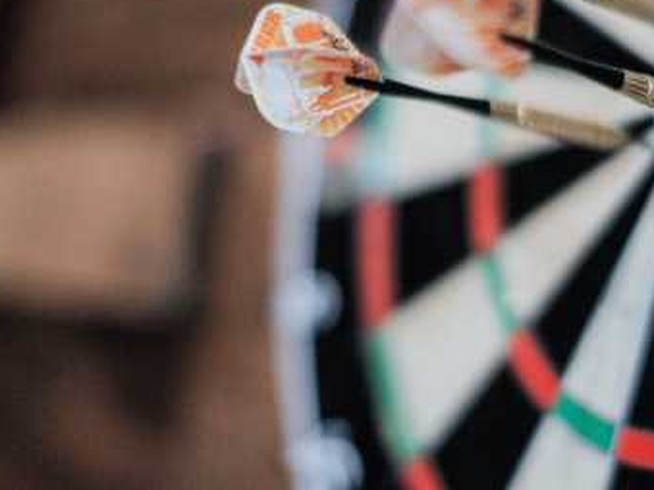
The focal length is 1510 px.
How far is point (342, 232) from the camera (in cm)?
57.5
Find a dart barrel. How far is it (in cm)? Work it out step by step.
Pixel: (560, 126)
Edges: (492, 108), (626, 141)
Apparent size = √((626 - 492)² + (141 - 108)²) = 138 px
Actual size ≈ 3.9 cm
Distance from the camera = focal length · actual size / apparent size = 1510 · 3.9 / 138 = 42.7 cm
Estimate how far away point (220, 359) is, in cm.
65.0
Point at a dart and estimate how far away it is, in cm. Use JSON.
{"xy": [506, 39], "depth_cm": 42.5}
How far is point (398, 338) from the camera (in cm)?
54.7
